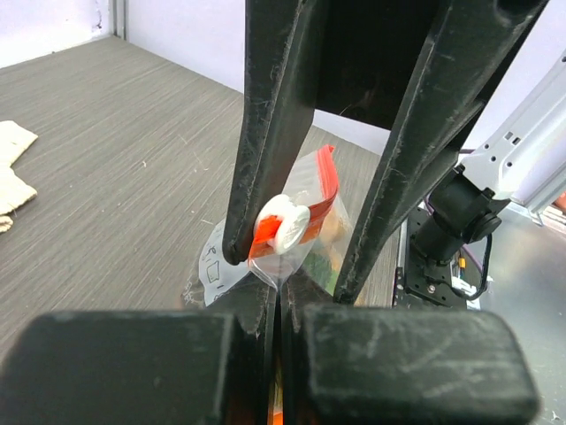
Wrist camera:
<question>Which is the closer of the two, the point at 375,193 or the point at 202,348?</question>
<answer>the point at 202,348</answer>
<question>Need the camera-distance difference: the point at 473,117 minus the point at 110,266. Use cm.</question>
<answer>about -25.8 centimetres</answer>
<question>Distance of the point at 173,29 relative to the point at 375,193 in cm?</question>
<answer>about 84.1 centimetres</answer>
